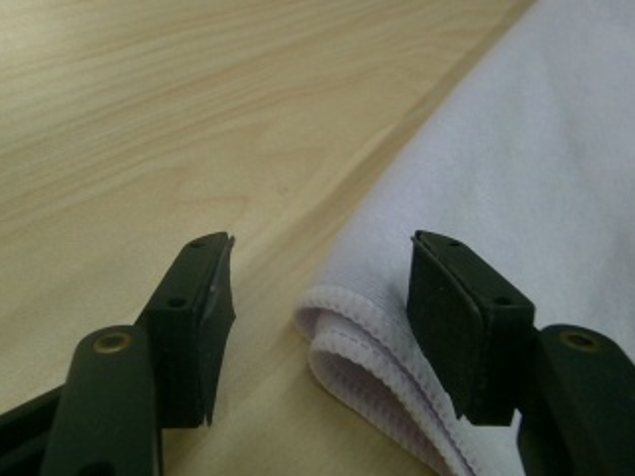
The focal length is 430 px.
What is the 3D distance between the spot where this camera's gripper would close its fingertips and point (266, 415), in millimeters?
43

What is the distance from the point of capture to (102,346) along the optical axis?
0.065 meters

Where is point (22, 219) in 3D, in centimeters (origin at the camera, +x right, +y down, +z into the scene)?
(-8.5, -0.5, 11.6)

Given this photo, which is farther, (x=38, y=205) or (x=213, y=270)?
(x=38, y=205)

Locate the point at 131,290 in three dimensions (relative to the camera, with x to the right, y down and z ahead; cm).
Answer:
(-5.3, 1.5, 11.8)

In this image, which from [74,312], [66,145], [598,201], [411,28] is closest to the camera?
[74,312]

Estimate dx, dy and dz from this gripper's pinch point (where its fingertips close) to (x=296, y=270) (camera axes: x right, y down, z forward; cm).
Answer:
(-0.7, 0.3, 2.7)

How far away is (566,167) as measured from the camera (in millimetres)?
212

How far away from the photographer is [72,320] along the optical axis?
0.108 m

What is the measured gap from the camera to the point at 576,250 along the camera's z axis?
0.184 meters

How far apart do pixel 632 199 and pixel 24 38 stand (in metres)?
0.270

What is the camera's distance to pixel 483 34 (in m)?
0.271

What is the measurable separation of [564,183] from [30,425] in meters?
0.218

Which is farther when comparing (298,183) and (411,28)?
(411,28)

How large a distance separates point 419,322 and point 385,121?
12.4 cm

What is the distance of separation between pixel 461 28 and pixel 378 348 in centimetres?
23.7

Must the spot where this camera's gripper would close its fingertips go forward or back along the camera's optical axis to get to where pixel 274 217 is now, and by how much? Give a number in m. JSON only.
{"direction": "forward", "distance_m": 0.035}

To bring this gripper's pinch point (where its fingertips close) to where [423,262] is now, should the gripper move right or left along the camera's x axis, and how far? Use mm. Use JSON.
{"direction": "right", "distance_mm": 22}

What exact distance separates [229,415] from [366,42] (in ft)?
0.623

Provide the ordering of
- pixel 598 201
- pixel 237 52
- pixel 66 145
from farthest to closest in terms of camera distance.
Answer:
pixel 598 201, pixel 237 52, pixel 66 145

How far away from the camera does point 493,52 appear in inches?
9.62

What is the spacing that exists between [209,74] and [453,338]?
0.142 metres

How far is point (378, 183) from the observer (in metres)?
0.164

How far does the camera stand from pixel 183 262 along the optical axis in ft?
0.278

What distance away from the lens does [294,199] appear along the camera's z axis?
0.155 metres

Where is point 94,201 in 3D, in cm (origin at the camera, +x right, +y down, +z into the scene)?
(-6.9, -1.1, 12.7)

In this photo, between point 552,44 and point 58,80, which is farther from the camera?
point 552,44
